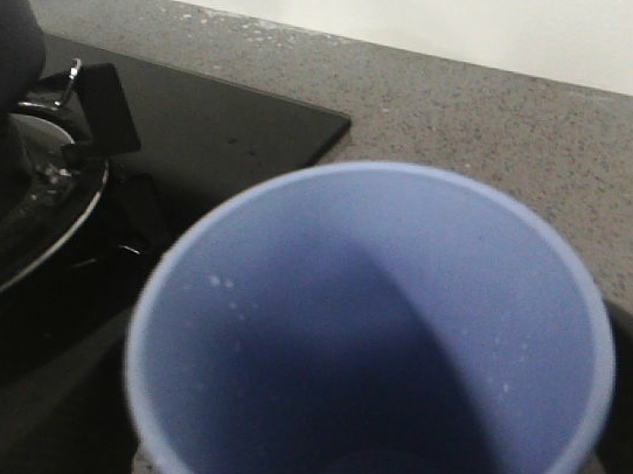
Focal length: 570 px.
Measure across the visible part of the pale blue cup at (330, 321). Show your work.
Actual size: about 7.9 cm
Opposite edges: (132, 321), (607, 321)
Apparent size = 607 - 132 = 475 px
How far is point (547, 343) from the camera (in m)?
0.11
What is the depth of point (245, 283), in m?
0.12
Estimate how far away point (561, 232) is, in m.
0.27
